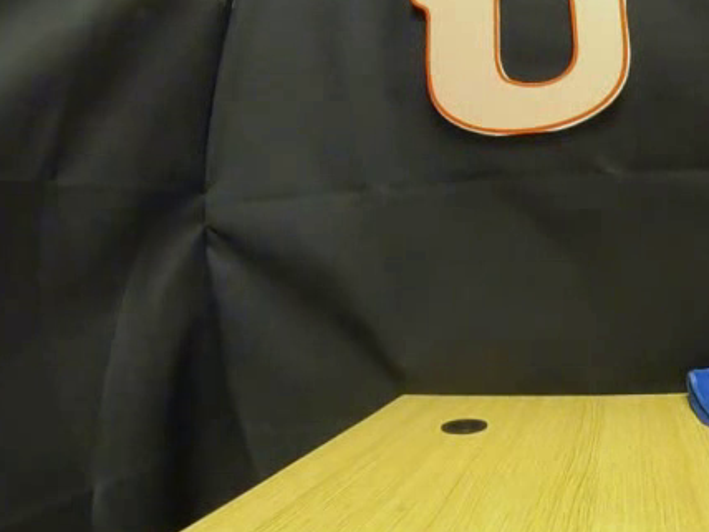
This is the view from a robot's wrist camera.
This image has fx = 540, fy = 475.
[INFO] camera depth of the wood-grain table at (530, 476) (centimetres): 42
[INFO] camera depth of point (419, 198) (centimetres): 71
[INFO] camera depth of point (343, 32) (centimetres): 75
[INFO] camera depth of point (428, 473) (centimetres): 46
[INFO] camera depth of point (289, 300) (centimetres): 76
[INFO] camera depth of point (631, 335) (centimetres): 60
[INFO] proximity winner point (603, 300) vs point (428, 519): point (428, 519)
